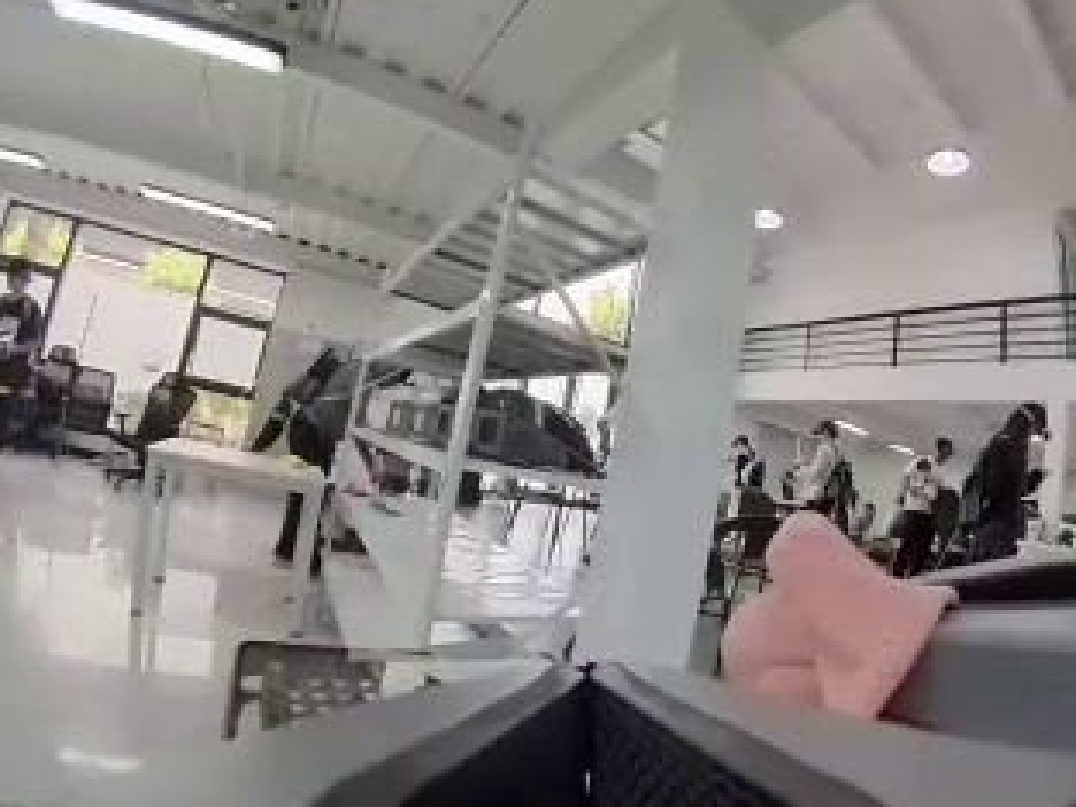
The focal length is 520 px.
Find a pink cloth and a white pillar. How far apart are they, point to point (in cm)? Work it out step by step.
Pink cloth: pixel (836, 636), depth ≈ 12.5 cm
White pillar: pixel (674, 401), depth ≈ 133.0 cm
Gap in the image plane ≈ 18.4 cm
Depth gap = 133.0 − 12.5 = 120.5 cm
Distance = √(gap in the image plane² + depth gap²) = √(18.4² + 120.5²) = 121.9 cm
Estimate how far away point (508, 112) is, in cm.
265.0
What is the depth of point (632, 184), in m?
3.243
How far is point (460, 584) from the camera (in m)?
1.566
